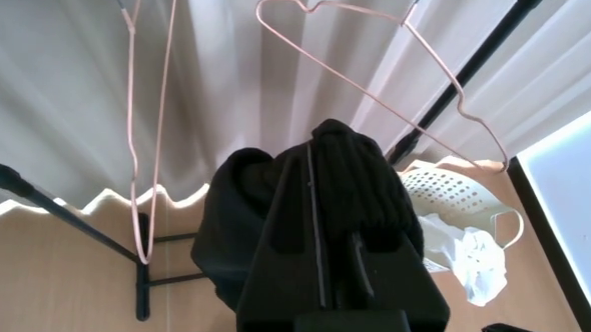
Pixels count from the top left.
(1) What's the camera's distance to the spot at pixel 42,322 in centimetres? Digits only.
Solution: 115.6
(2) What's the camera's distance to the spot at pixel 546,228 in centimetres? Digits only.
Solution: 151.9
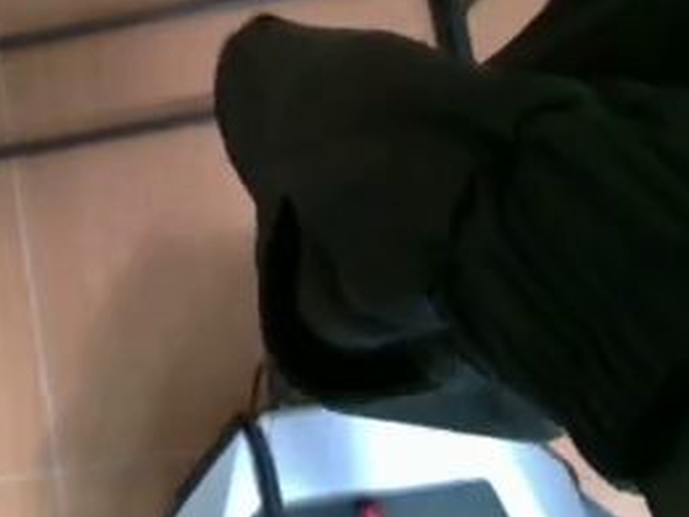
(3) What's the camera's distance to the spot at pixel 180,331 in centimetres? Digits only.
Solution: 123.4
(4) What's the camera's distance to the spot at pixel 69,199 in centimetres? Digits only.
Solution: 122.3
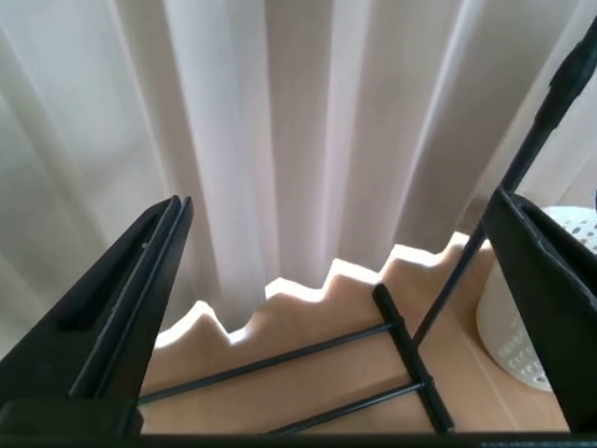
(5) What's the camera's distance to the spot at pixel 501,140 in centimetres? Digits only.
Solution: 88.1
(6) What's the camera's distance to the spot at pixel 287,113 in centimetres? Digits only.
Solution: 71.1
